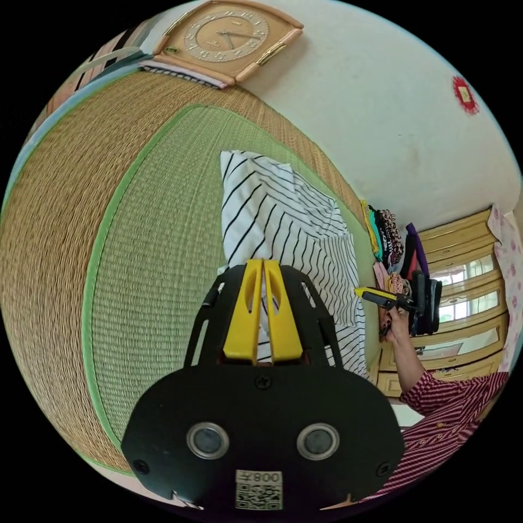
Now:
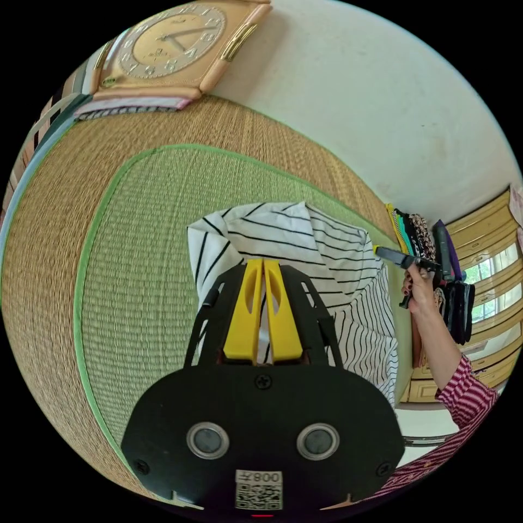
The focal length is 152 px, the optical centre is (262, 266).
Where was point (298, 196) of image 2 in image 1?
[287, 160]
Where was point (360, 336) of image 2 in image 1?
[327, 261]
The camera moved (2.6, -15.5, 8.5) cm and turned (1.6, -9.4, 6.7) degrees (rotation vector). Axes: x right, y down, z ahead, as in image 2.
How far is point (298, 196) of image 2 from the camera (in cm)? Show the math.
In image 1: (287, 160)
Lens distortion: too large to triangulate
Depth by eye ≈ 25.4 cm
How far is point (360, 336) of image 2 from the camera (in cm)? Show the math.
In image 1: (327, 261)
Lens distortion: too large to triangulate
Depth by eye ≈ 23.4 cm
